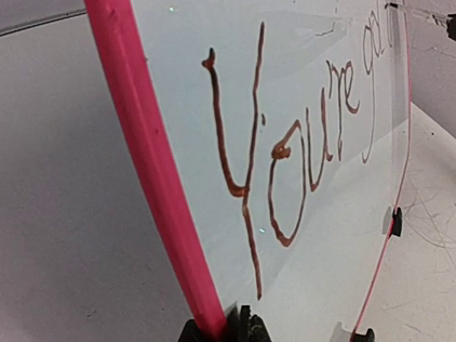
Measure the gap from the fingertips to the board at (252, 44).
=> Around 0.077 m to the board at (252, 44).
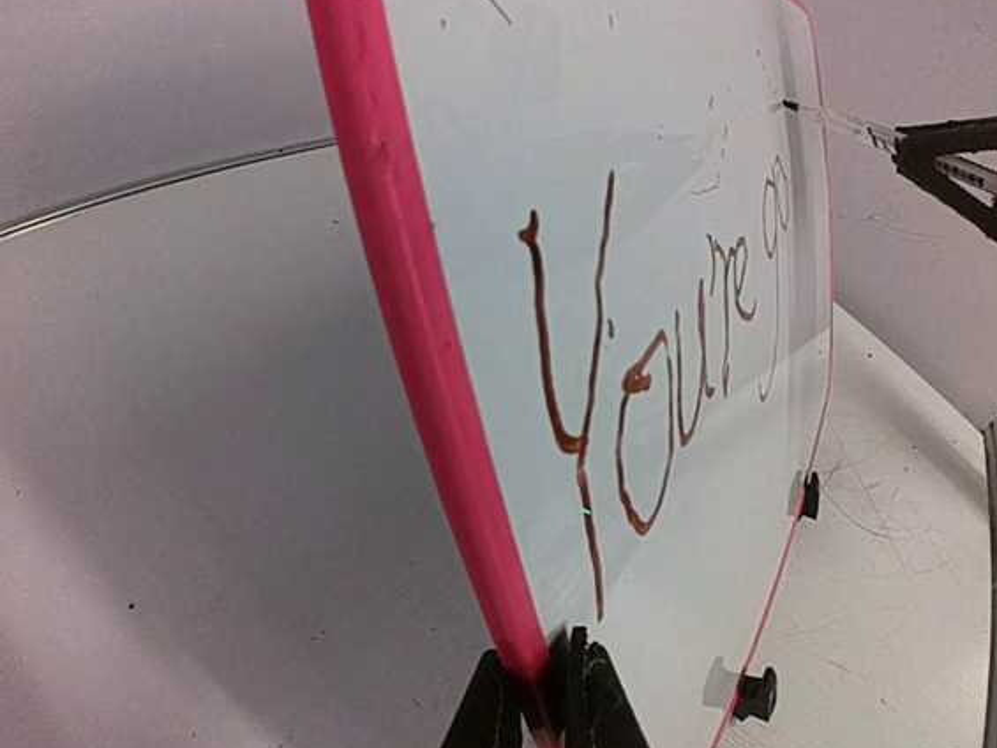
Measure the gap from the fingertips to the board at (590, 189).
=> Around 0.078 m to the board at (590, 189).
